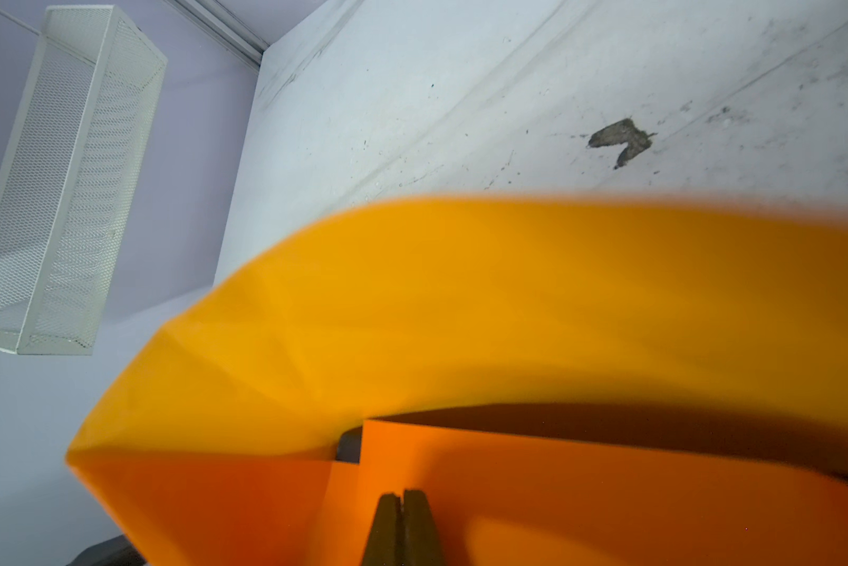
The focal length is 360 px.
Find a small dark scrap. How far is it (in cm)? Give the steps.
Location: (622, 133)
Endpoints: (609, 125), (633, 157)
Span in pixels = √((633 - 609)² + (157 - 125)²) = 40 px
Actual span ≈ 2.4 cm
Depth = focal length × actual span / span in pixels = 360 × 2.4 / 40 = 21.6 cm
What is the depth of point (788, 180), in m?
0.16
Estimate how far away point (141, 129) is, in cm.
39.7
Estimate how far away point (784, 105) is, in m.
0.16
